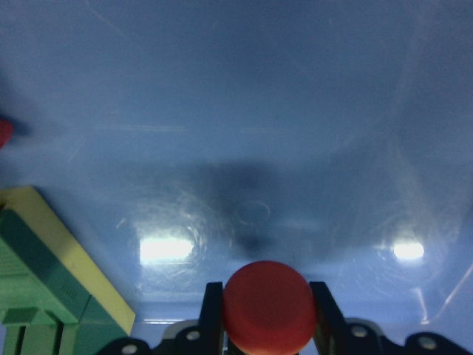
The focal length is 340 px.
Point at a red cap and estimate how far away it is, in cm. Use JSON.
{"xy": [268, 299], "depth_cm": 13.2}
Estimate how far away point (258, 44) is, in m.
0.107
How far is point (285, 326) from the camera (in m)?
0.126
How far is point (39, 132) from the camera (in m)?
0.132
